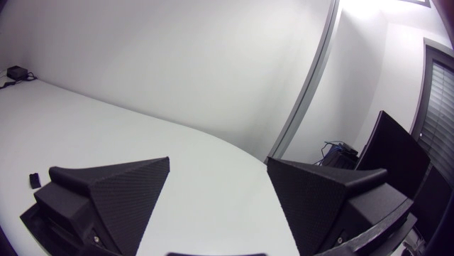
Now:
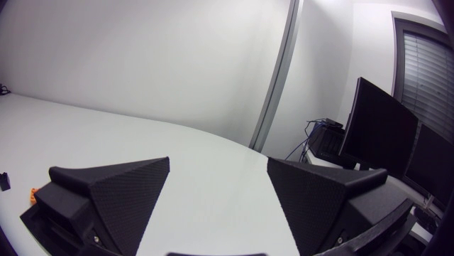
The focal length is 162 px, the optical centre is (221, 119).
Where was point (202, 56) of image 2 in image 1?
[231, 70]
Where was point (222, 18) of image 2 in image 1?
[254, 33]
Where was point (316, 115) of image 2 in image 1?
[334, 137]
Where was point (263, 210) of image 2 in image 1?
[260, 231]
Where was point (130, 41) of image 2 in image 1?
[161, 49]
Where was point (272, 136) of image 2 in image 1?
[289, 151]
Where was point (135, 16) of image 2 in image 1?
[166, 24]
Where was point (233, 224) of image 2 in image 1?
[232, 239]
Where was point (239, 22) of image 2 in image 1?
[270, 38]
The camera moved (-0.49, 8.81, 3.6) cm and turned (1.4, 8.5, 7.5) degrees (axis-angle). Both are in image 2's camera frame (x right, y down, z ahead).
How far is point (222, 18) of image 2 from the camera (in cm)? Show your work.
Same point in image 1: (254, 33)
Lens distortion: too large to triangulate
Depth: about 71.3 cm
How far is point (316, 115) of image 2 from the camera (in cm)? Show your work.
Same point in image 1: (334, 137)
Lens distortion: too large to triangulate
Depth: about 129.2 cm
